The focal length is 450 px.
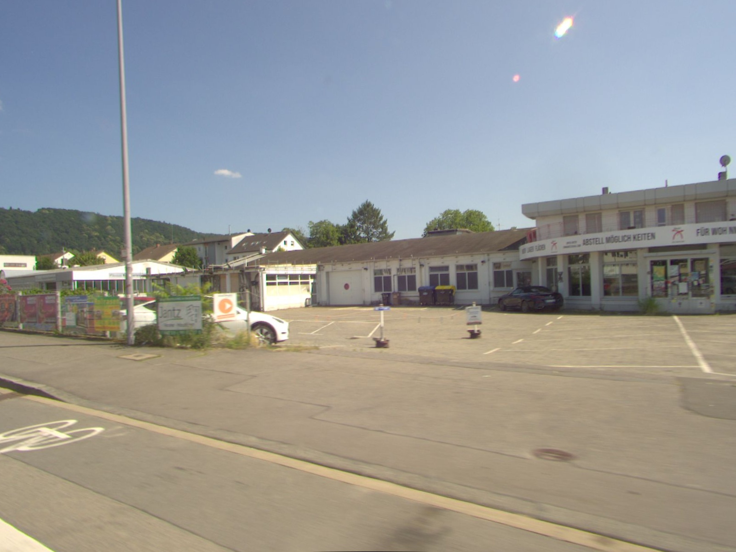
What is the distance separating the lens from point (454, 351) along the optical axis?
11553mm

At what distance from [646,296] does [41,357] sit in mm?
23332

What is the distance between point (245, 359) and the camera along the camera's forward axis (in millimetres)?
8630

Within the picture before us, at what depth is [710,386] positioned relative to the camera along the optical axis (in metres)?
6.70

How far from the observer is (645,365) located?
8.98m

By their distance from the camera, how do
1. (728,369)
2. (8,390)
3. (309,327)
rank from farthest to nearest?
1. (309,327)
2. (728,369)
3. (8,390)

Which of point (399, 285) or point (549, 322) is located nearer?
point (549, 322)

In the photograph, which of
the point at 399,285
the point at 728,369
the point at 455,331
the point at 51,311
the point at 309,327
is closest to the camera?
the point at 728,369

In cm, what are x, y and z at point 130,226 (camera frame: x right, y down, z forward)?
(-557, -111, 1060)

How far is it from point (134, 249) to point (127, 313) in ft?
4.99

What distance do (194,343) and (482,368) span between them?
6.02 meters

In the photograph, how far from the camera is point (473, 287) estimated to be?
3403cm

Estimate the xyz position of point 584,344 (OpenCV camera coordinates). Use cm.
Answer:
(604, 184, 1255)

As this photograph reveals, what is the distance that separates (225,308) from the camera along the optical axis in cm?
1005

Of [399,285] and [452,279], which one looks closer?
[452,279]

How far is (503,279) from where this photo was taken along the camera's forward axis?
108 ft

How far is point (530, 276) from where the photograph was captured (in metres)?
31.8

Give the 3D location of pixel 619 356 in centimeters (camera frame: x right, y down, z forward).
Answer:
(568, 175, 1018)

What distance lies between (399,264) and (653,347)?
2614 centimetres

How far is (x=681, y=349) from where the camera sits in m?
10.9

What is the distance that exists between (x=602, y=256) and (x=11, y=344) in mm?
24177

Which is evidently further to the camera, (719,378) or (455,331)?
(455,331)

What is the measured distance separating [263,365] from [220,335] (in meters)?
4.95
